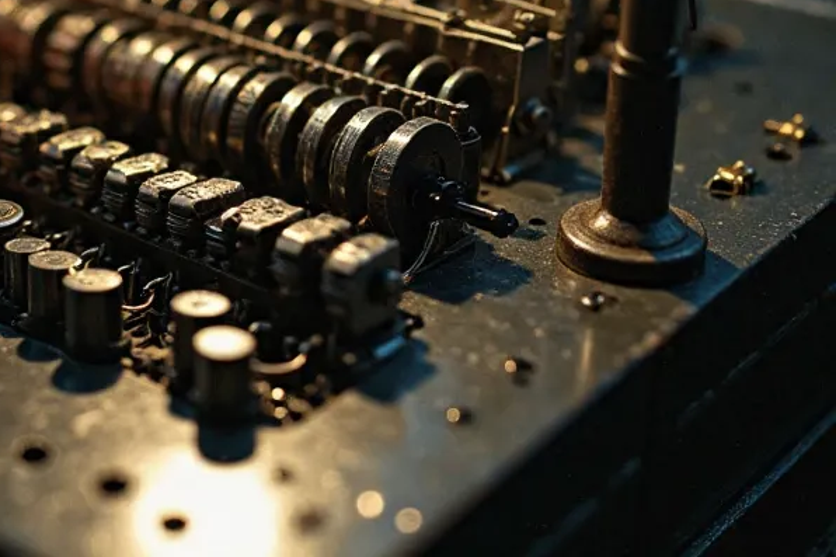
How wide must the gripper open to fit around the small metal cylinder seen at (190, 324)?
0.4 inches.
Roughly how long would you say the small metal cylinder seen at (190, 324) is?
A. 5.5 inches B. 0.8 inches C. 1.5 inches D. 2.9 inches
B
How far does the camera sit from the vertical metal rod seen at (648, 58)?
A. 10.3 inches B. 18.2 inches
B
